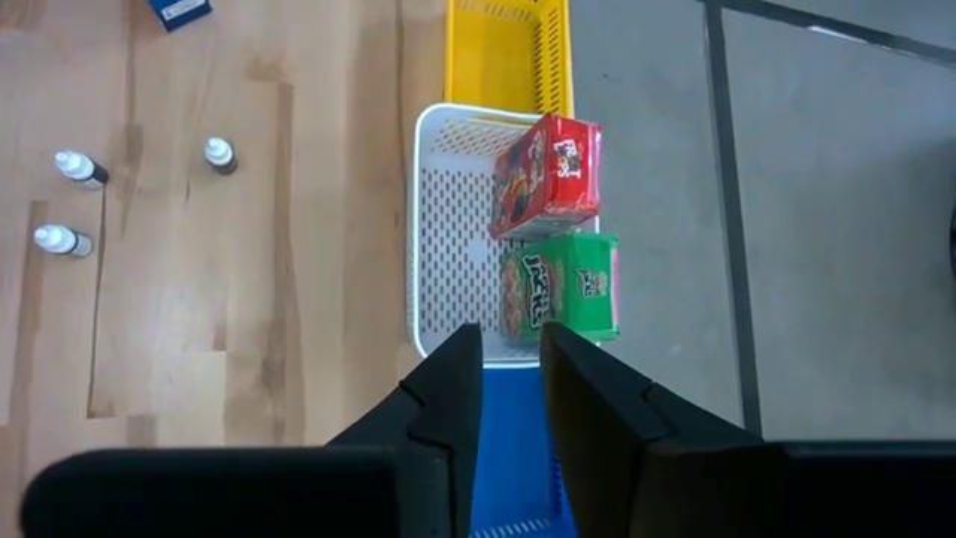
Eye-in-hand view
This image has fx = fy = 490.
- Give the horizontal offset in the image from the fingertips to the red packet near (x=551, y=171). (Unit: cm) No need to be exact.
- Right 4 cm
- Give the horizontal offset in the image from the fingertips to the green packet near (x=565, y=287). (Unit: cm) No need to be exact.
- Right 5 cm
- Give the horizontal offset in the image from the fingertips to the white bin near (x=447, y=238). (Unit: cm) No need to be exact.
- Left 4 cm
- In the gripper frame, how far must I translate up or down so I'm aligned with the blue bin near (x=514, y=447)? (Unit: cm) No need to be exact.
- Down 25 cm
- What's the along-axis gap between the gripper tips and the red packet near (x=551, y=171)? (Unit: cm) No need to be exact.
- 24 cm
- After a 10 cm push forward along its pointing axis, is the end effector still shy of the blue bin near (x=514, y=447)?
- Yes
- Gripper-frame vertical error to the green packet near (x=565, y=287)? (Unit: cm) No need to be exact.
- Down 8 cm
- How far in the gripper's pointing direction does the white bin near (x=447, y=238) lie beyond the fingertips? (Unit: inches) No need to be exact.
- 13 in
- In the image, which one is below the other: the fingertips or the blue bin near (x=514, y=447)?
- The blue bin near (x=514, y=447)
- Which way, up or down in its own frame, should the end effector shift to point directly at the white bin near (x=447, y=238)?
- Down
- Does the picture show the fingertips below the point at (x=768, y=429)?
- No
